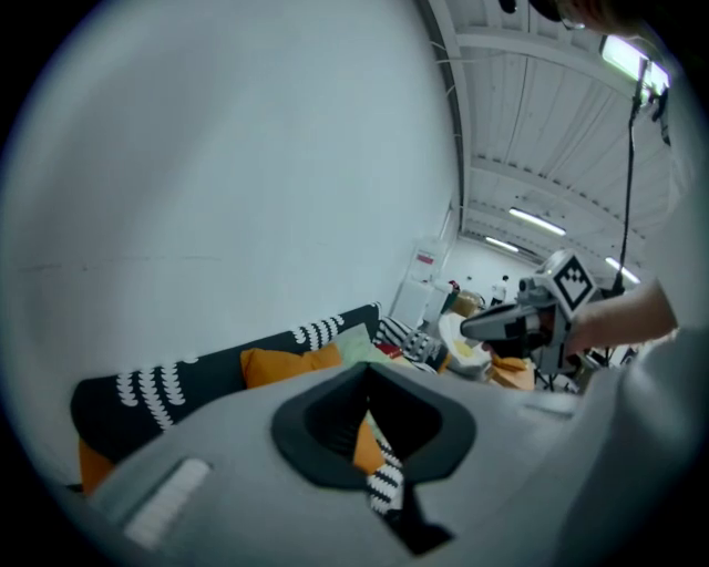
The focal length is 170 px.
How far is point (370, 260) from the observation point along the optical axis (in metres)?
1.006

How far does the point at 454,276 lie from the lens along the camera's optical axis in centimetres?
649.9

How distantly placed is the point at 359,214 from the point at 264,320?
0.601 metres

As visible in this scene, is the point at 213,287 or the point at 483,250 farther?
the point at 483,250

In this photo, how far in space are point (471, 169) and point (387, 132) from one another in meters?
2.372

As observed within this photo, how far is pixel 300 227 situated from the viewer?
521 millimetres

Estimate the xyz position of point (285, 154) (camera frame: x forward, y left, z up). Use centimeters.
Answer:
(36.9, 20.8, 35.3)

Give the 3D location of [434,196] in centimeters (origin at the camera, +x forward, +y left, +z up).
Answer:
(164.0, -81.4, 95.2)

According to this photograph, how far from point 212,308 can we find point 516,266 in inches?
323.75

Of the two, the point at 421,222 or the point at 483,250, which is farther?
the point at 483,250

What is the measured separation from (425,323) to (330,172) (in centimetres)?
273.9

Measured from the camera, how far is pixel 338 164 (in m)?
0.528

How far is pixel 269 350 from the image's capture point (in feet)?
1.680

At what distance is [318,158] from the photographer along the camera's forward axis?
457 mm

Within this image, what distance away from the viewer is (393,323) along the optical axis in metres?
1.266

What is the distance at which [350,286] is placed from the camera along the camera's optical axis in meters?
0.930

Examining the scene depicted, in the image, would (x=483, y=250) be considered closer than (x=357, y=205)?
No

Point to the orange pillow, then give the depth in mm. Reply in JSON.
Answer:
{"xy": [290, 362], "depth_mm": 502}
